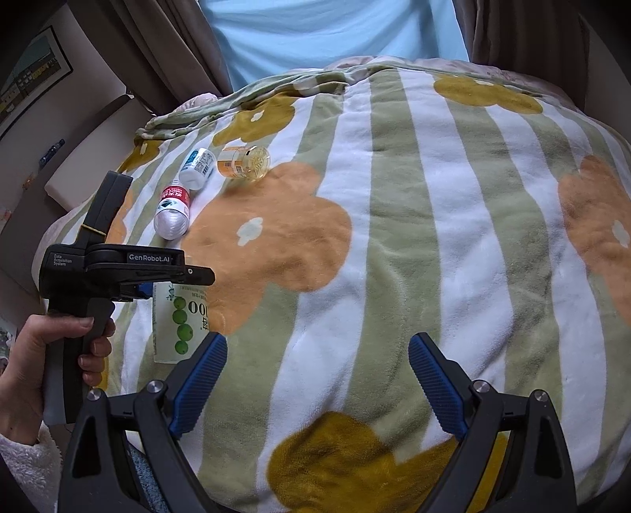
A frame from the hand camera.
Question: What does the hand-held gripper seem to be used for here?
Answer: Picking up items from a bed

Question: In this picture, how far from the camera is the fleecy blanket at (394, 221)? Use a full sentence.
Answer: Relative to the camera, the fleecy blanket at (394, 221) sits at a depth of 25.2 cm.

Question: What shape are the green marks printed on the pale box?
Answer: The green marks are round, like circles.

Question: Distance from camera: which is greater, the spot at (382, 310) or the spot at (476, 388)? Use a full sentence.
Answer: Of the two, the spot at (382, 310) and the spot at (476, 388), the farther is the spot at (382, 310).

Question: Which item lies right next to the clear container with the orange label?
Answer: A small white bottle

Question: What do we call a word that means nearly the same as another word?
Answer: A synonym

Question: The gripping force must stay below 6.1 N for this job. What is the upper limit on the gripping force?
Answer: 6.1 N

